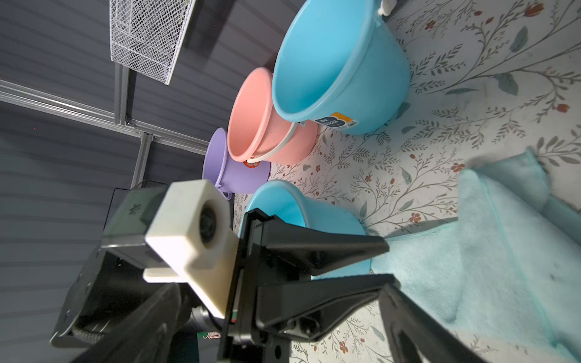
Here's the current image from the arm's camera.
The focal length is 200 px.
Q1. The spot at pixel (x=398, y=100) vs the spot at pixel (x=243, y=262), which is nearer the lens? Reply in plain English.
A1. Should be the spot at pixel (x=243, y=262).

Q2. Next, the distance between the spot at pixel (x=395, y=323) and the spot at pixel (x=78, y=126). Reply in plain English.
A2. The distance is about 104.0 centimeters.

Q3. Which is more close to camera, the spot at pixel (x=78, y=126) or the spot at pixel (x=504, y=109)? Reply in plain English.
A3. The spot at pixel (x=504, y=109) is nearer the lens.

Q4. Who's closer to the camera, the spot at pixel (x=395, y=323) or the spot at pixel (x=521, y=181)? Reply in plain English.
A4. I'd say the spot at pixel (x=395, y=323).

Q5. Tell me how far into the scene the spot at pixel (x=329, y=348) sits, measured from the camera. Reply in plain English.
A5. It's about 41.2 centimeters away.

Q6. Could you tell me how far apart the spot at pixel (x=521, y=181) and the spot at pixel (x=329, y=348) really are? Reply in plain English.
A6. Just about 40.7 centimeters.

